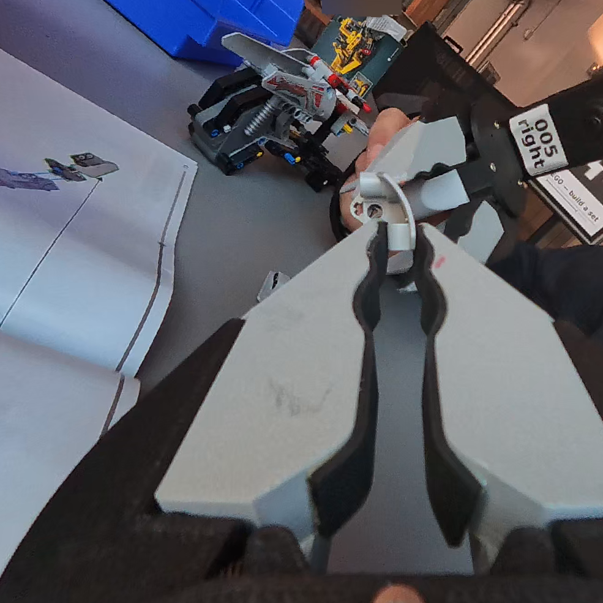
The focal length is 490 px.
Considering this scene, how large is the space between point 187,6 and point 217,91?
16.2 centimetres

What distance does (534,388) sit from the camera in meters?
0.07

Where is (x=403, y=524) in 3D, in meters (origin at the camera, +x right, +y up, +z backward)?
(0.045, -0.093, -0.208)

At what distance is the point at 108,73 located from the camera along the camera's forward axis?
13.91 inches

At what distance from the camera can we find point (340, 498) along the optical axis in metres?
0.07

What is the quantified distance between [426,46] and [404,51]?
0.218 ft

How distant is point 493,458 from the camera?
0.07 metres

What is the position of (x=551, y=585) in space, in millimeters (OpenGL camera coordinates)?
(27, -30, -50)

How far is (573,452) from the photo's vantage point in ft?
0.21

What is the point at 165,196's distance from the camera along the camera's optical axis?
0.28m

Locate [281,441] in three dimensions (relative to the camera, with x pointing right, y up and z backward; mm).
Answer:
(-2, -20, -76)

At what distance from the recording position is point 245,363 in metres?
0.09

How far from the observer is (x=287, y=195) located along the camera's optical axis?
1.291ft

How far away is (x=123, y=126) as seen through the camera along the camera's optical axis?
313mm
